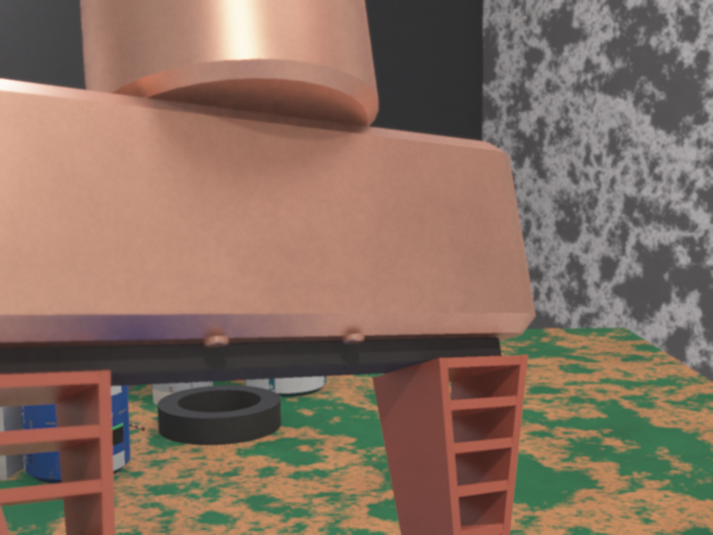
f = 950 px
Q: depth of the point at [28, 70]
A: Roughly 3.523 m from the viewpoint.
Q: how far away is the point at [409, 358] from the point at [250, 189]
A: Approximately 0.058 m.
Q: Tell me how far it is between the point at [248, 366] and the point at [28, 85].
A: Somewhere around 0.073 m.
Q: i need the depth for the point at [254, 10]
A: It's roughly 0.199 m from the lens.
